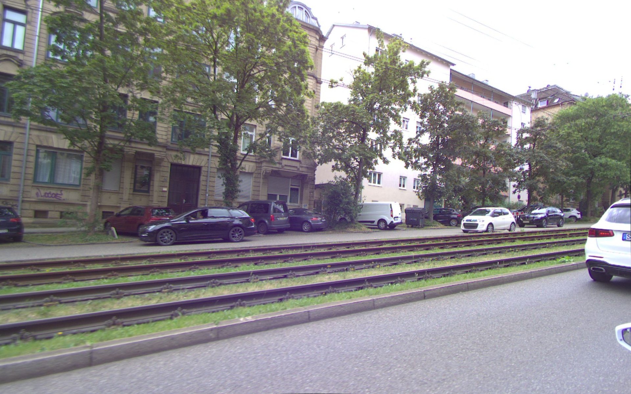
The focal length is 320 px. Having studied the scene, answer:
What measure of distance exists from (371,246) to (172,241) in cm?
744

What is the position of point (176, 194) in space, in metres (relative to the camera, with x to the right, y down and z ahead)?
(-9.33, -0.34, 21.37)

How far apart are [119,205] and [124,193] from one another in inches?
29.5

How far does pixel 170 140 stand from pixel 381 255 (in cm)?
1730

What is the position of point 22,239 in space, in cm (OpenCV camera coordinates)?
(-1194, 154, 1308)

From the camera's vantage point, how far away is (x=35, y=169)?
17773mm

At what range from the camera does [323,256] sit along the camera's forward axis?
333 inches

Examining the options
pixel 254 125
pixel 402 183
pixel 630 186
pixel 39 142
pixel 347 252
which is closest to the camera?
pixel 347 252

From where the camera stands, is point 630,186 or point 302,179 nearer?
point 302,179

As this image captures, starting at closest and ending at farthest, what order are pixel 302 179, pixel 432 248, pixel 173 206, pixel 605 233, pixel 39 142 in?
1. pixel 605 233
2. pixel 432 248
3. pixel 39 142
4. pixel 173 206
5. pixel 302 179

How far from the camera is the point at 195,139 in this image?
1738 cm

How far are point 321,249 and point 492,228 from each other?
45.0 ft

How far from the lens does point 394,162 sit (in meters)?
30.8

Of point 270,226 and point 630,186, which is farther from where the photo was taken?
point 630,186

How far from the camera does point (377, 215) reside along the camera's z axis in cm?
2194

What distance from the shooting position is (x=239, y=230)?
43.7 feet

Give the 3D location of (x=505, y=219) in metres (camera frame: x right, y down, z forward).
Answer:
(11.10, 1.14, 19.11)

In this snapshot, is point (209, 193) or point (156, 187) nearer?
point (156, 187)

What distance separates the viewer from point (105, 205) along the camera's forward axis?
19.0 m

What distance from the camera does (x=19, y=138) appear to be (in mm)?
17068

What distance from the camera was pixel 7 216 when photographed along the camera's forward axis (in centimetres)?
1253

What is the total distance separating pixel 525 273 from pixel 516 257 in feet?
6.18

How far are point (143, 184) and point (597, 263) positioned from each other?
25649 millimetres
